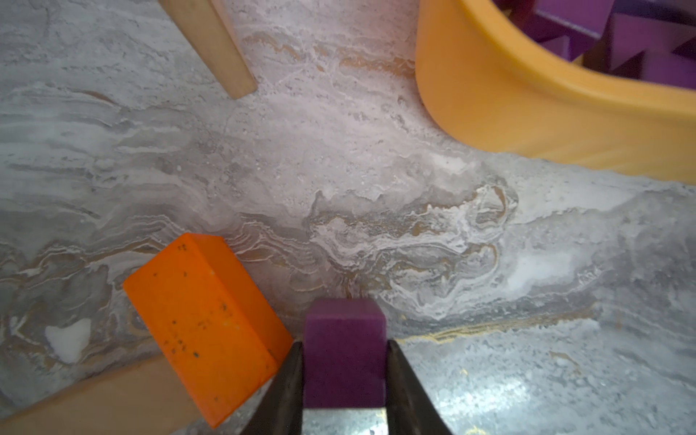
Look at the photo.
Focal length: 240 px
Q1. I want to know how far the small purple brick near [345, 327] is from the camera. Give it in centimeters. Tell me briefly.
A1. The small purple brick near [345, 327] has a depth from the camera of 8.7 centimeters.

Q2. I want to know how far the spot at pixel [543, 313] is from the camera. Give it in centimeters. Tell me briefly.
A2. The spot at pixel [543, 313] has a depth from the camera of 11.6 centimeters.

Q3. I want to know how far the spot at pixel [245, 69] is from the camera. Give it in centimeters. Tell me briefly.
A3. The spot at pixel [245, 69] has a depth from the camera of 11.4 centimeters.

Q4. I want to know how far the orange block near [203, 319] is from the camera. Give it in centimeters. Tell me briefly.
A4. The orange block near [203, 319] has a depth from the camera of 8.7 centimeters.

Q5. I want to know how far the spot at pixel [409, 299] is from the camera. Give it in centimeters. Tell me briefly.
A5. The spot at pixel [409, 299] has a depth from the camera of 11.7 centimeters.

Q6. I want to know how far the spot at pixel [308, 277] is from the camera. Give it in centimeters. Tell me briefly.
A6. The spot at pixel [308, 277] has a depth from the camera of 11.8 centimeters.

